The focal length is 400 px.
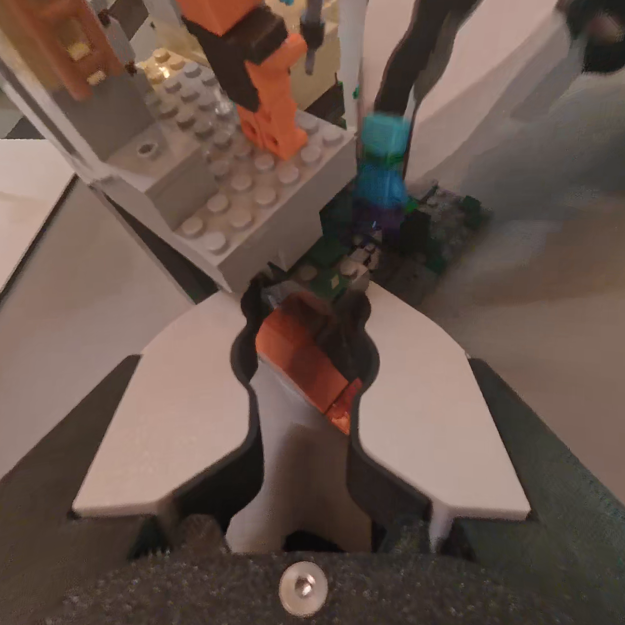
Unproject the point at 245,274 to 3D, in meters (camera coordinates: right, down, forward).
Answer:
(-0.016, -0.009, 0.099)

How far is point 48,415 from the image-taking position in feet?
0.598

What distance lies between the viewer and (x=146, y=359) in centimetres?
9.1

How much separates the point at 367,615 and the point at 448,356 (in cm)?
6.0

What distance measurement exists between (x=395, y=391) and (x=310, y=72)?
9.0 cm

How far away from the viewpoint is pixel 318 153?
0.314ft

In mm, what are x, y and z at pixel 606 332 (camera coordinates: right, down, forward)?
(121, 9, 165)

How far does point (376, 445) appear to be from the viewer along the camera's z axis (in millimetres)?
72

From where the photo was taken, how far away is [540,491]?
0.214 feet

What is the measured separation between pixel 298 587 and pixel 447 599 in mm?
18

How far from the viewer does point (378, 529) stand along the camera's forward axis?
0.468ft

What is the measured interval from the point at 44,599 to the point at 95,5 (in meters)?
0.094

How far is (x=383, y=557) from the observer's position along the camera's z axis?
2.07 inches

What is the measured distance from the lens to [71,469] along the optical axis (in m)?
0.066

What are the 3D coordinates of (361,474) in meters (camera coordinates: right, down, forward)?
(0.009, 0.029, 0.072)

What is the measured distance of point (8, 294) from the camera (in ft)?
0.721

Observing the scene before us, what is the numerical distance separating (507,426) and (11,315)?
0.240 meters
